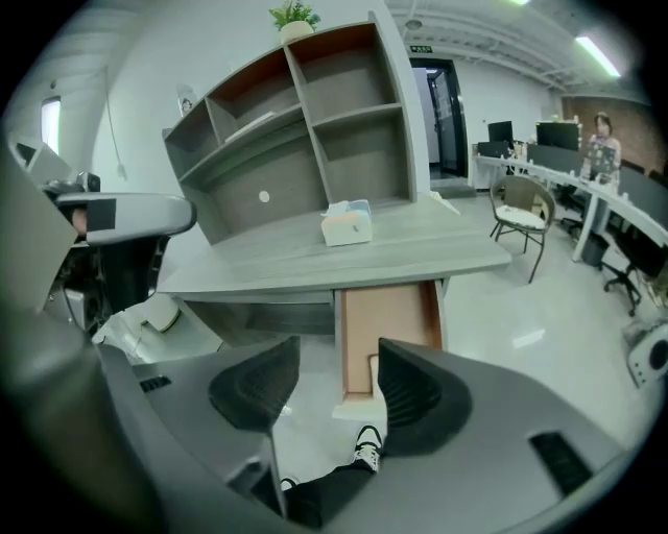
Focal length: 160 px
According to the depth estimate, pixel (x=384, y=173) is 19.2 in from the camera.
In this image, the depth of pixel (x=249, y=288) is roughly 10.1 in.
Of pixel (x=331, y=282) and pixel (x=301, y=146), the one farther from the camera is pixel (x=301, y=146).
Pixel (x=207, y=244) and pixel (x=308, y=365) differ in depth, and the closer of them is pixel (x=207, y=244).
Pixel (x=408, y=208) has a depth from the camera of 15.3 in.
